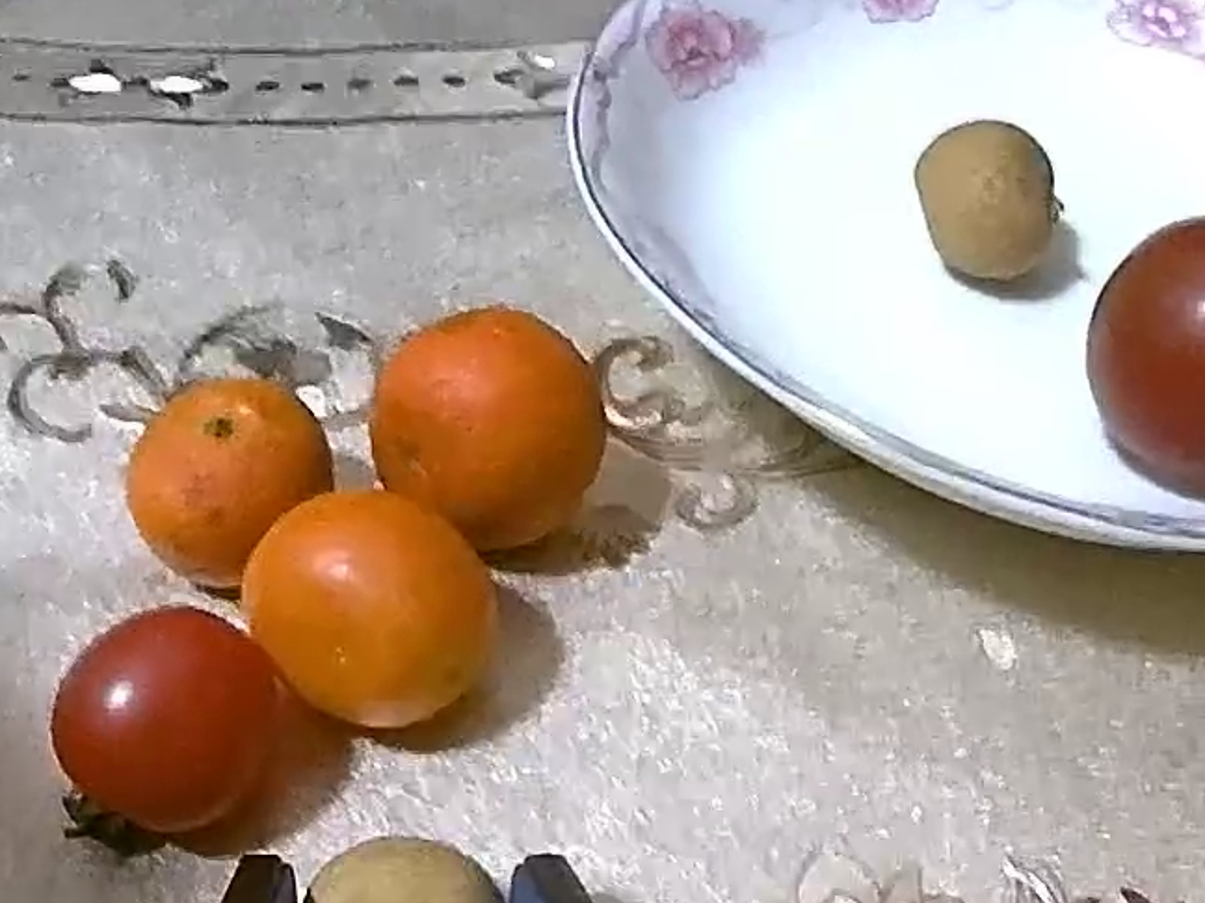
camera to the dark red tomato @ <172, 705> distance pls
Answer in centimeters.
16.7 cm
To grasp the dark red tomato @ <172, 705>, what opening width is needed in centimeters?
2.8 cm
